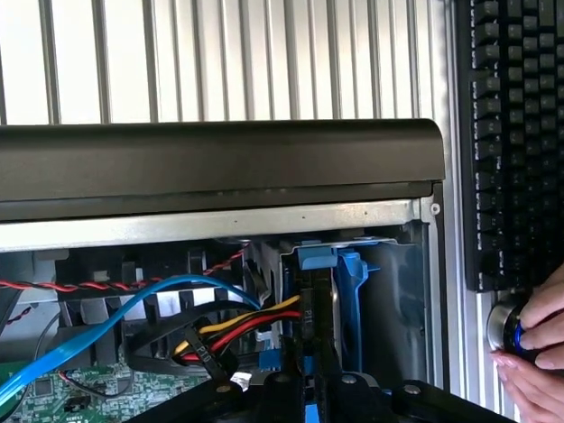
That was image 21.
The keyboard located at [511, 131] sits 32.4 cm from the camera.
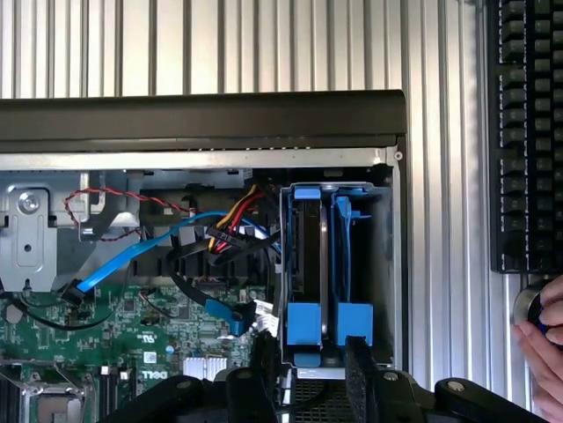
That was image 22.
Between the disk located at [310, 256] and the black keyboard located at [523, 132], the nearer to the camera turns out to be the disk.
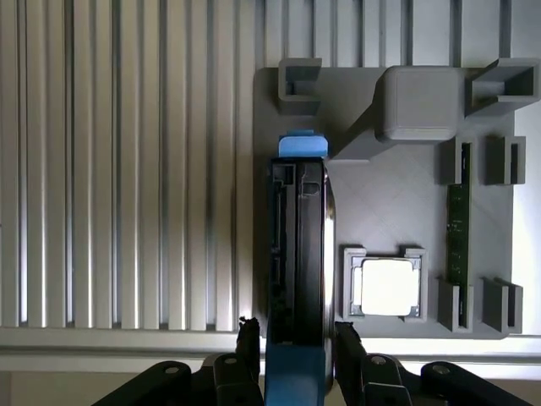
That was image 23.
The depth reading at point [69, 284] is 27.7 cm.
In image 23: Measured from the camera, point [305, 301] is 11.6 cm away.
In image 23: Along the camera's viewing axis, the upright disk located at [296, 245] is 11.6 cm out.
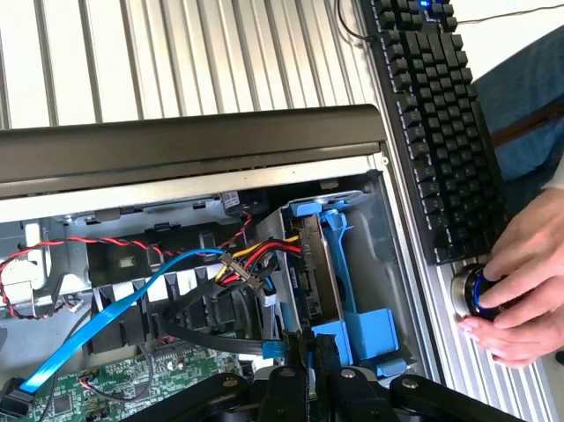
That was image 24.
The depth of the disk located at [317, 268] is 20.9 cm.
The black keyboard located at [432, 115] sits 41.3 cm from the camera.
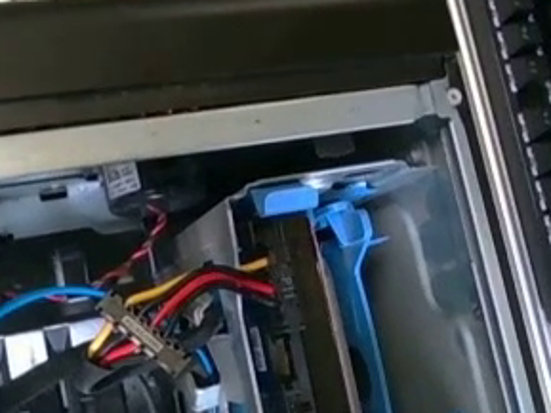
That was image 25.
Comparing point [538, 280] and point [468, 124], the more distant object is point [538, 280].
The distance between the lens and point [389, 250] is 26.3 cm.
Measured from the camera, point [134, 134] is 18.7 cm away.
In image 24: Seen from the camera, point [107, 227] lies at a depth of 21.8 cm.
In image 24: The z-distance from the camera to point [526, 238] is 33.0 cm.
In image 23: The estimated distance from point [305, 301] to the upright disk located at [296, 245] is 2.0 cm.
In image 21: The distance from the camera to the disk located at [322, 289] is 16.7 cm.
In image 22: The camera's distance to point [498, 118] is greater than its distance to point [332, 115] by 14.6 cm.
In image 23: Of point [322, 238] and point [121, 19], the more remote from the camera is point [121, 19].
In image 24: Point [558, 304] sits 33.0 cm from the camera.
